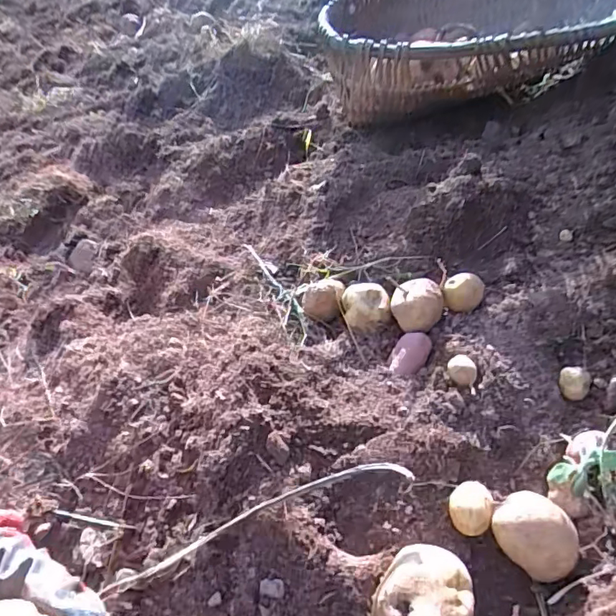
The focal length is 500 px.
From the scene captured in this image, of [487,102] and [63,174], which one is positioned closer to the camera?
[487,102]

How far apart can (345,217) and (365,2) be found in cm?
72.4

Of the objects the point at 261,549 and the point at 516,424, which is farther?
the point at 516,424

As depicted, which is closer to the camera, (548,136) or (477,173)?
(477,173)

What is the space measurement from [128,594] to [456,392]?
0.375 m

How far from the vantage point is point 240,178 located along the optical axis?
1029mm

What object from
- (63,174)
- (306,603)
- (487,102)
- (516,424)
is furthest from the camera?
(63,174)

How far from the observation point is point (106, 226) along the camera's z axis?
1.068 meters

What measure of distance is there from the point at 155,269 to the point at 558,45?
70.0 cm

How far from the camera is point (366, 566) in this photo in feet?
1.412

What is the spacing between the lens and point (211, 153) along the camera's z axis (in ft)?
3.446

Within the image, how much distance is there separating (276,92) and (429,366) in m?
0.926

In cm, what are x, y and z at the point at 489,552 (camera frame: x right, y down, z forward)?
(16.4, 22.1, 44.8)

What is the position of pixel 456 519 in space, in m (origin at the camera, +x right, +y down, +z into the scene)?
(0.129, 0.183, 0.430)

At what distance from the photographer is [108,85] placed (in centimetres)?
177.4

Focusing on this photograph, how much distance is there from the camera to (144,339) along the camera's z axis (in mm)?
672

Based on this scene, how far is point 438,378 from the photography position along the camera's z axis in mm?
526

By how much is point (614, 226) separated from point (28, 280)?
1034mm

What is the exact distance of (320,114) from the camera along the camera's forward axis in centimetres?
110.1

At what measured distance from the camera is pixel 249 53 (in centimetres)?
129.9

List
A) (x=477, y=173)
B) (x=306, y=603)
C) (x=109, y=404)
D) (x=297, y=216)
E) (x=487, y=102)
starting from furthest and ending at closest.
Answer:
1. (x=487, y=102)
2. (x=297, y=216)
3. (x=477, y=173)
4. (x=109, y=404)
5. (x=306, y=603)

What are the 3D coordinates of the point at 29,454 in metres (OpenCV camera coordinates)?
(-0.342, 0.180, 0.608)

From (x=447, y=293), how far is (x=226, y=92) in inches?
37.58
